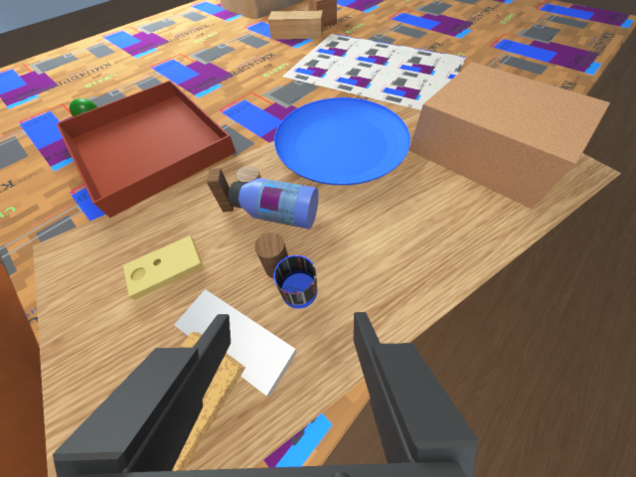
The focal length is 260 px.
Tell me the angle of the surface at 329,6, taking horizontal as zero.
90 degrees

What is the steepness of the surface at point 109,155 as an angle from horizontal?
0 degrees

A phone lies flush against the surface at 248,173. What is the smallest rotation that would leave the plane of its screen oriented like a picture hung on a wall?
90 degrees

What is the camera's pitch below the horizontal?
57 degrees

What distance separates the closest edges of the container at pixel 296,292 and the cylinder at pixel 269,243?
0.4 centimetres

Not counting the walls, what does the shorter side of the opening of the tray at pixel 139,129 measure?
17.9 centimetres

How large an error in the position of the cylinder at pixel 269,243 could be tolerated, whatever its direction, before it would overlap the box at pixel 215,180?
8.6 centimetres

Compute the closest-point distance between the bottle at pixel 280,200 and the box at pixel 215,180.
0.6 centimetres

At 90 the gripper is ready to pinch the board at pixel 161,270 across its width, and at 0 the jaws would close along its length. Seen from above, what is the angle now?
29 degrees

